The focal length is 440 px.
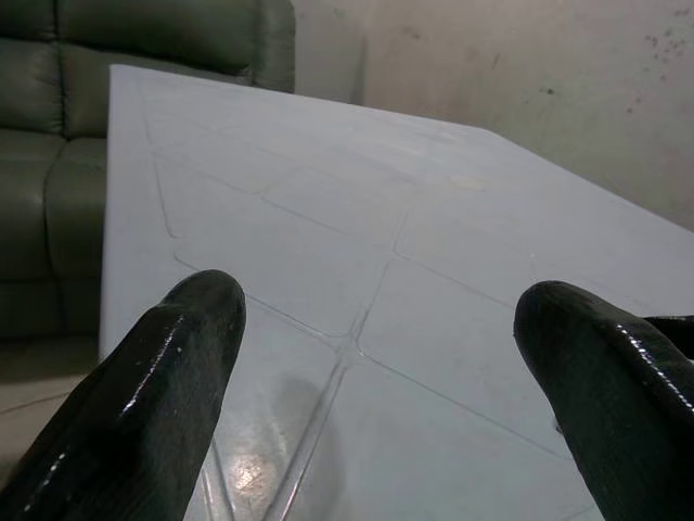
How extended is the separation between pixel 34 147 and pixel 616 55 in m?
1.27

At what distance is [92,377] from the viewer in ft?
0.21

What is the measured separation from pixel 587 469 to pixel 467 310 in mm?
183

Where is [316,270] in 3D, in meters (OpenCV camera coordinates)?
(-0.022, 0.007, 0.257)

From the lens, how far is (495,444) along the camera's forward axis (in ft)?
0.57

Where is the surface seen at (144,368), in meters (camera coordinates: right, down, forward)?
(-0.030, 0.016, 0.063)

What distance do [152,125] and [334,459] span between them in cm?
39.0

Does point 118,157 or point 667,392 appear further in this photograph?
point 118,157

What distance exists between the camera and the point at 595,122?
0.97m

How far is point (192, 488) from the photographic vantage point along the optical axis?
0.07 m

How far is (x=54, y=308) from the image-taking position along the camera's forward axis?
0.92 meters

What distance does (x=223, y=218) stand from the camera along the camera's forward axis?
0.942 ft

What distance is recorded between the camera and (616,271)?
0.38 m

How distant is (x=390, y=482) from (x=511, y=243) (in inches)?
10.67

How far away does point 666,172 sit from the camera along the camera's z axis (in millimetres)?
863

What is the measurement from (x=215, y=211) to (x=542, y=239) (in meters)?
0.29

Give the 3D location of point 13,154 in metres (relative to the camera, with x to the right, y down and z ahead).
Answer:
(-0.708, -0.216, 0.914)

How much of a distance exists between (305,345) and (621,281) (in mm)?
286

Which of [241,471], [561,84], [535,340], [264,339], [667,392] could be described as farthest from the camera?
[561,84]

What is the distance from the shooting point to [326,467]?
0.480ft

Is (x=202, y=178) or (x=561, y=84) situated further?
(x=561, y=84)

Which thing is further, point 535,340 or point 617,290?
point 617,290

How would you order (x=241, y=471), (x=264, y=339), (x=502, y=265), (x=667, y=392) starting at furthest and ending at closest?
(x=502, y=265) → (x=264, y=339) → (x=241, y=471) → (x=667, y=392)
